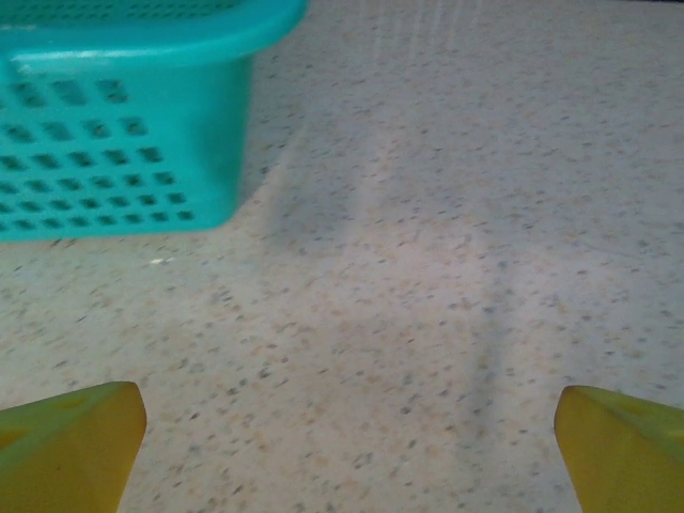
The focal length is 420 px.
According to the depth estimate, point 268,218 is 19.8cm from the camera.
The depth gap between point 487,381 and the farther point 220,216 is 2.4cm.
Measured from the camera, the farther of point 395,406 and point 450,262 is point 450,262.
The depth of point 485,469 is 13.6cm.
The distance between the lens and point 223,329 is 16.3cm.
